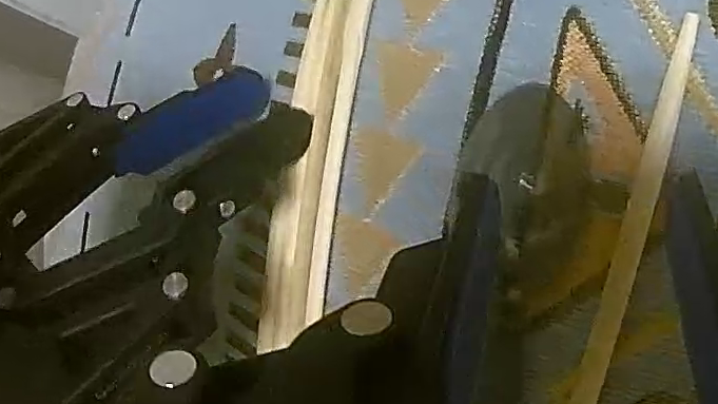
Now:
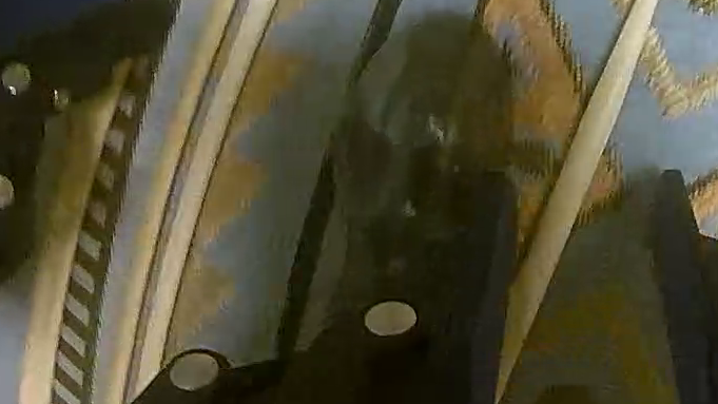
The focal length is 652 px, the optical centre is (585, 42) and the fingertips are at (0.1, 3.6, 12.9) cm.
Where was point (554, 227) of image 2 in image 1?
[627, 252]
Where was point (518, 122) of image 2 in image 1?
[594, 168]
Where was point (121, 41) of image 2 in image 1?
[267, 154]
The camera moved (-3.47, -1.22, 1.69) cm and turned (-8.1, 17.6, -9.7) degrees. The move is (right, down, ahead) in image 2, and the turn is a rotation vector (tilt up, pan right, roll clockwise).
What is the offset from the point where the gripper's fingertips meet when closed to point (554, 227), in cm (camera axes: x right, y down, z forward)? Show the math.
Same point in image 1: (627, 252)
Lens distortion: small
With the camera's turn undone = (627, 252) rotated by (8.1, -17.6, 9.7) degrees = (397, 146)
Disparity in x = 397 - 554 = -157 px
Pixels from centre = 397 - 585 = -188 px
Depth = (focal length * move right - pixels from centre * move ahead) / disparity = (652 * (-3.47) - (-188) * 1.69) / (-157) = (-2262.44 - (-317.72)) / (-157) = -1944.72 / (-157) = 12.4 cm
Right of the camera = (x - centre x) * depth / focal length = (554 - 585) * 12.4 / 652 = -0.6 cm
Down from the camera = (y - centre y) * depth / focal length = (227 - 42) * 12.4 / 652 = 3.5 cm
Offset = (right, down, depth) - fingertips = (-0.6, 3.5, 12.4) - (0.1, 3.6, 12.9) = (-0.7, -0.1, -0.5) cm
Between the fingers? yes
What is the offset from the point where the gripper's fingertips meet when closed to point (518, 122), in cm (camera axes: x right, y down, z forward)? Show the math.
Same point in image 1: (594, 168)
Lens distortion: small
With the camera's turn undone = (594, 168) rotated by (8.1, -17.6, 9.7) degrees = (376, 60)
Disparity in x = 376 - 518 = -142 px
Pixels from centre = 376 - 585 = -209 px
Depth = (focal length * move right - pixels from centre * move ahead) / disparity = (652 * (-3.47) - (-209) * 1.69) / (-142) = (-2262.44 - (-353.21)) / (-142) = -1909.23 / (-142) = 13.4 cm
Right of the camera = (x - centre x) * depth / focal length = (518 - 585) * 13.4 / 652 = -1.4 cm
Down from the camera = (y - centre y) * depth / focal length = (122 - 42) * 13.4 / 652 = 1.6 cm
Offset = (right, down, depth) - fingertips = (-1.4, 1.6, 13.4) - (0.1, 3.6, 12.9) = (-1.5, -2.0, 0.5) cm
Between the fingers? maybe
